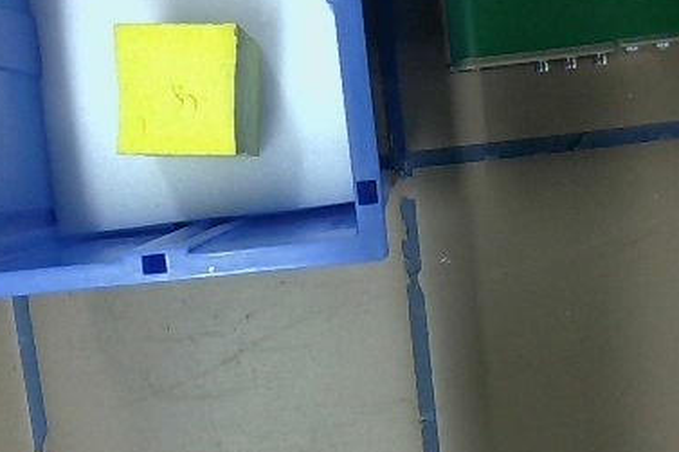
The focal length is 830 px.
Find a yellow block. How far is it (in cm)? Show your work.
Position in the image: (177, 67)
Endpoints: (178, 24), (178, 153)
Apparent size = 153 - 24 = 129 px
Real size: about 6.2 cm
Distance = focal length * real size / apparent size = 830 * 6.2 / 129 = 39.9 cm
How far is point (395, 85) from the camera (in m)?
0.484
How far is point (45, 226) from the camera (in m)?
0.459
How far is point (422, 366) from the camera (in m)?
0.505
